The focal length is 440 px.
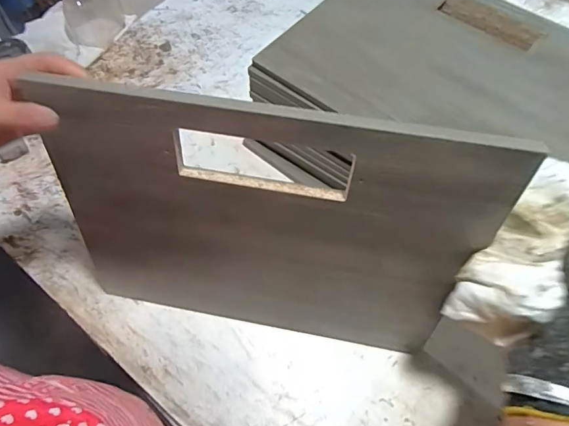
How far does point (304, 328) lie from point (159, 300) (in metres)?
0.178

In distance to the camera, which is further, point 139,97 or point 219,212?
point 219,212

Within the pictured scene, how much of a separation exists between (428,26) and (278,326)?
42.3 cm

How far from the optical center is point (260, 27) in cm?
79.9

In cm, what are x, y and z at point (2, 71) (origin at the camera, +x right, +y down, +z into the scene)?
(-21.6, -10.8, 32.2)

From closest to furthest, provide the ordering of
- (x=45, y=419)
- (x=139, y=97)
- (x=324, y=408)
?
(x=45, y=419) < (x=139, y=97) < (x=324, y=408)

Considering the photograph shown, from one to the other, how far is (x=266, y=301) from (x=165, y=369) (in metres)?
0.141

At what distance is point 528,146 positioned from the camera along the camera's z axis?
295mm

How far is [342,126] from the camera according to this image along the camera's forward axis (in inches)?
11.96

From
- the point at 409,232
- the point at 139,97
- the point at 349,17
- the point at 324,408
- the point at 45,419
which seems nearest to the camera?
the point at 45,419

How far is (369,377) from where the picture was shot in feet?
1.669

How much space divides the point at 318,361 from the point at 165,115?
33.5cm

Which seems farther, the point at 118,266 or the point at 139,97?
the point at 118,266

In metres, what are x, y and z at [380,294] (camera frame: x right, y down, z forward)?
(0.094, 0.080, 0.442)

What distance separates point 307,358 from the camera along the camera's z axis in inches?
20.22

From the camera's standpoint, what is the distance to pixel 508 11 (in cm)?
59.6

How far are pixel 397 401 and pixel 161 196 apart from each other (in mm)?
340

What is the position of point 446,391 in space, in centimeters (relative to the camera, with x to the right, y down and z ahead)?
(17.8, 19.7, 50.3)

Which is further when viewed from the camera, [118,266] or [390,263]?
[118,266]

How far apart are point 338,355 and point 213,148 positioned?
27.8 centimetres

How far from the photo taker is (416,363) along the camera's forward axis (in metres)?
0.515

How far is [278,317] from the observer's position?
0.514 metres

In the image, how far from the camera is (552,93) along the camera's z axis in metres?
0.525
